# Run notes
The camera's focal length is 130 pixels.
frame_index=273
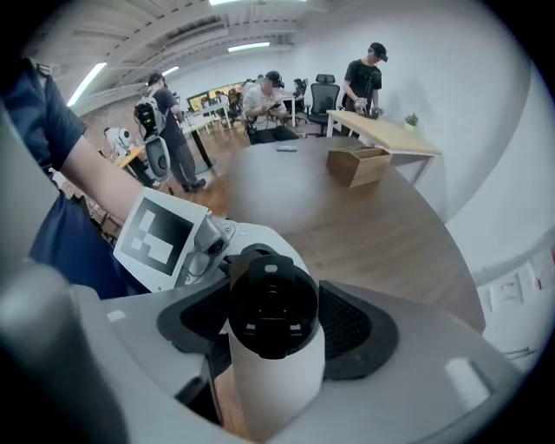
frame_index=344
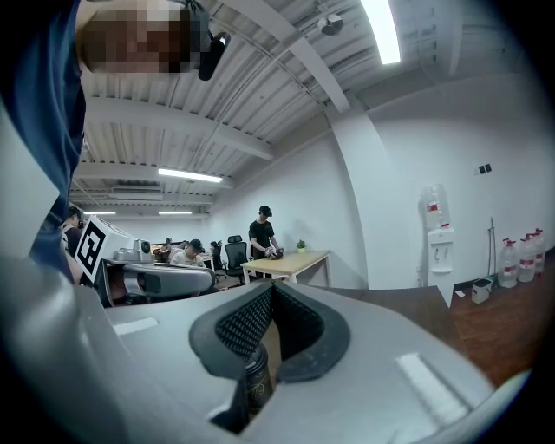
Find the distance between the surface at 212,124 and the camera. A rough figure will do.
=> 149 cm
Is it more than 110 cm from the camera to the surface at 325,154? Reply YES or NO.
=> YES
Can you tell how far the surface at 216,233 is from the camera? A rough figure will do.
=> 436 cm
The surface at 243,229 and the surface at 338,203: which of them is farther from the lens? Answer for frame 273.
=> The surface at 338,203
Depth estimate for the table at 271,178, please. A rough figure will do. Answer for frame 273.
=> 49 cm
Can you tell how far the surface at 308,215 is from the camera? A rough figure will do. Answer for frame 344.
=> 208 cm
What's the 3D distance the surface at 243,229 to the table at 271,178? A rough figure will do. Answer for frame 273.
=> 38 cm
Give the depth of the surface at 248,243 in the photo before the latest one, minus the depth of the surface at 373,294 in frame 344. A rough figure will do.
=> -35 cm
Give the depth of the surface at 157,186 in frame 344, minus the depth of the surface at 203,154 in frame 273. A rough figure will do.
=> 65 cm
